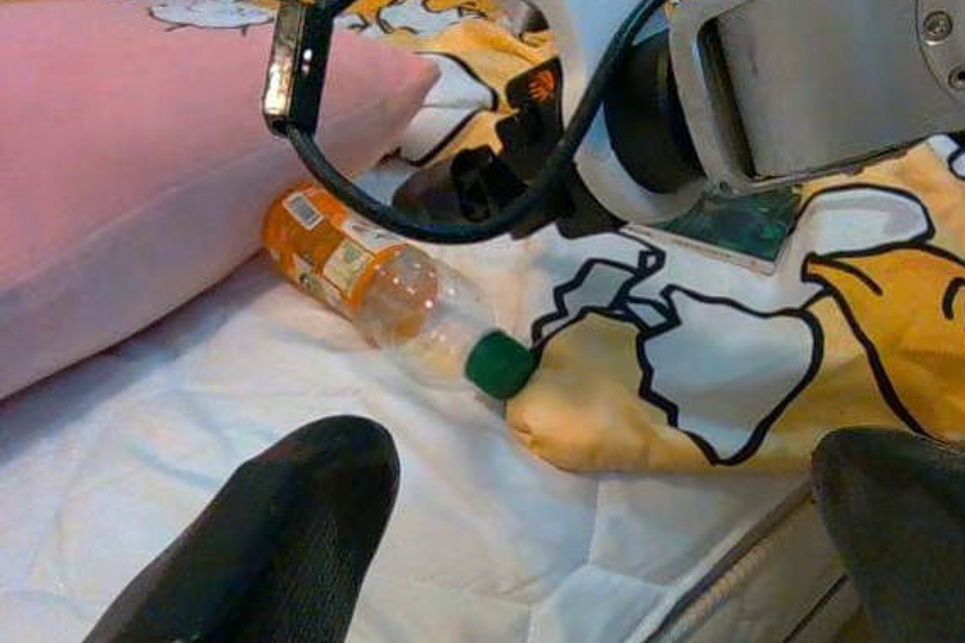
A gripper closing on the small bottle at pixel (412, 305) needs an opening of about 5.5 centimetres.
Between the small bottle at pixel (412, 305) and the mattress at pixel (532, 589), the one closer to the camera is the mattress.
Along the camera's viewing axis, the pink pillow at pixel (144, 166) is 32.0 centimetres out.
